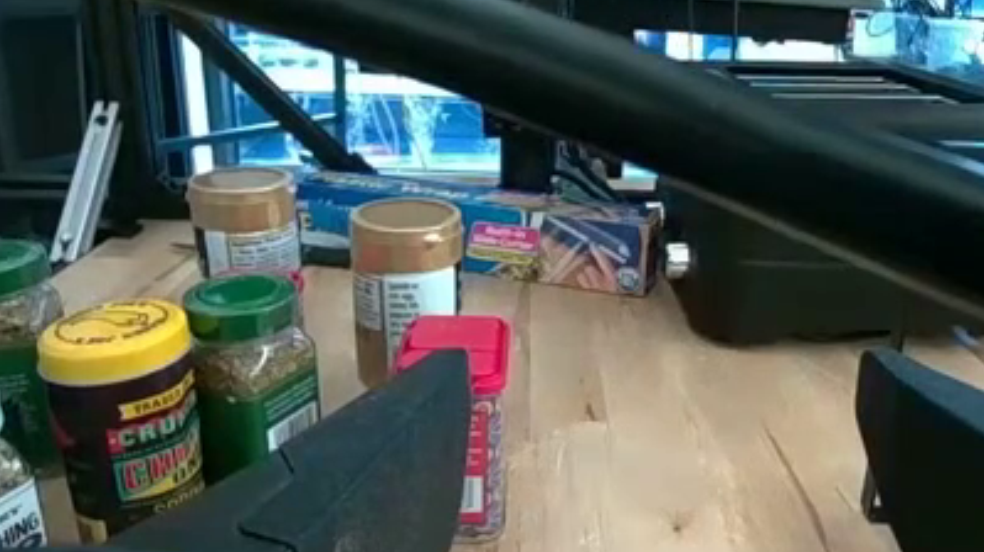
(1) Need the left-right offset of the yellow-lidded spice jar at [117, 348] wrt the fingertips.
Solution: I need to move sideways to line up with the yellow-lidded spice jar at [117, 348], and the move is 0.176 m left.
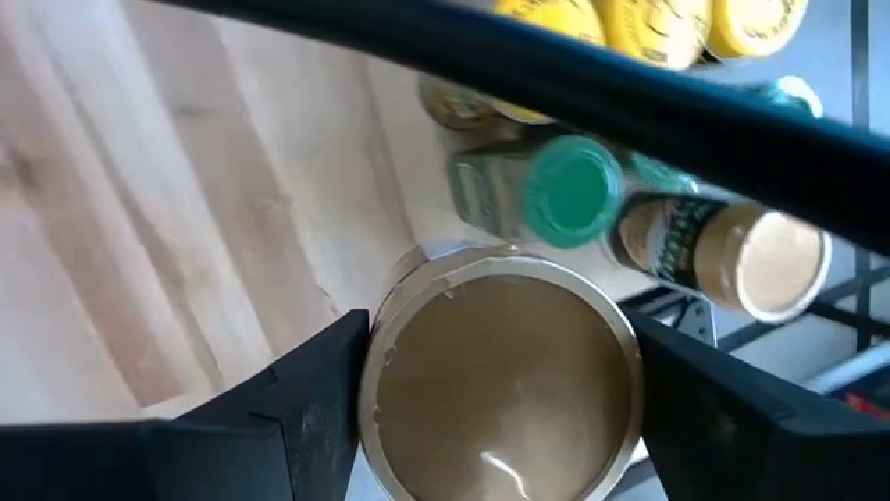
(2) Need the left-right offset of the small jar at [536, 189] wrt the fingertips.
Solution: I need to move sideways to line up with the small jar at [536, 189], and the move is 0.021 m right.
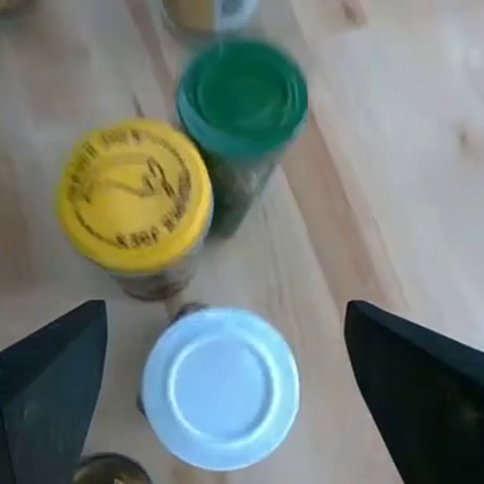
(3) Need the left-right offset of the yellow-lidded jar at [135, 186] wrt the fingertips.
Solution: I need to move sideways to line up with the yellow-lidded jar at [135, 186], and the move is 0.027 m left.
